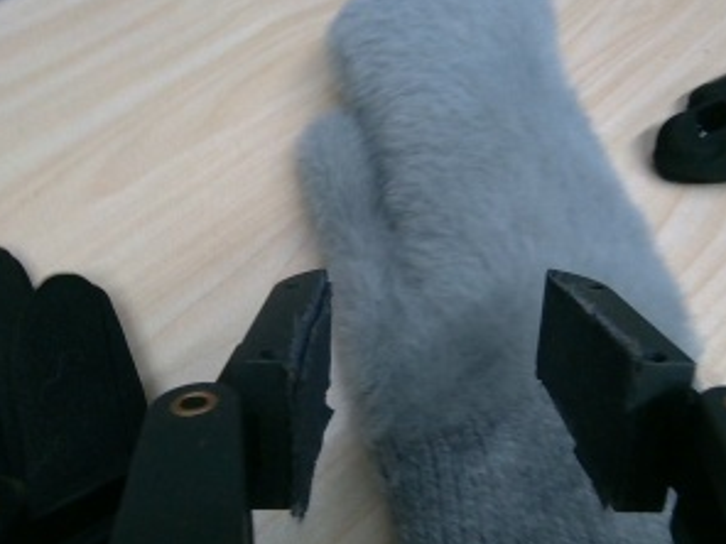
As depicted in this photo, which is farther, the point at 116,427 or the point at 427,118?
the point at 427,118

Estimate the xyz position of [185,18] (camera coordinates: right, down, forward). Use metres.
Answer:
(-0.071, -0.102, 0.218)

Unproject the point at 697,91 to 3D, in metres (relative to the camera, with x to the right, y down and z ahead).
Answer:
(0.122, -0.066, 0.187)

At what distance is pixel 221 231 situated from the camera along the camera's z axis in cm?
17.1

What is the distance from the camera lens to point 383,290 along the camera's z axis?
149 mm

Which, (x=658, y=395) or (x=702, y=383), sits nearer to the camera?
(x=658, y=395)

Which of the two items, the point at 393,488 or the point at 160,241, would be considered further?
the point at 160,241

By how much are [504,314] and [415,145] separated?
0.203ft

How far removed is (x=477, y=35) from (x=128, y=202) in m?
0.133

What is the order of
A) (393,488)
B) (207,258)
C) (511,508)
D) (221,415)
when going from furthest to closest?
(207,258) → (393,488) → (511,508) → (221,415)

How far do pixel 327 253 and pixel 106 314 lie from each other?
0.063 m

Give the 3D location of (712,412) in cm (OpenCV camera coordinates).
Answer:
(4.4, 1.8, 6.4)

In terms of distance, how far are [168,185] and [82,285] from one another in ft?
0.150

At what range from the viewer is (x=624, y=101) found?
0.648 feet

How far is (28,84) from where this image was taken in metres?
0.201

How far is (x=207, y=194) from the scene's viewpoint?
0.582 feet

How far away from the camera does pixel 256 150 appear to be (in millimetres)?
186

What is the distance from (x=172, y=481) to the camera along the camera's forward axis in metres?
0.058

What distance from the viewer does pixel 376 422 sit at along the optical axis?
0.131 meters

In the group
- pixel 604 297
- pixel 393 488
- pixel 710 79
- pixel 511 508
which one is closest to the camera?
pixel 604 297

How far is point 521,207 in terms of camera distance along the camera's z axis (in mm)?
161

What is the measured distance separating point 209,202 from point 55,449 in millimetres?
85

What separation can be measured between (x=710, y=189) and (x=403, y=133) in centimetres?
10.9
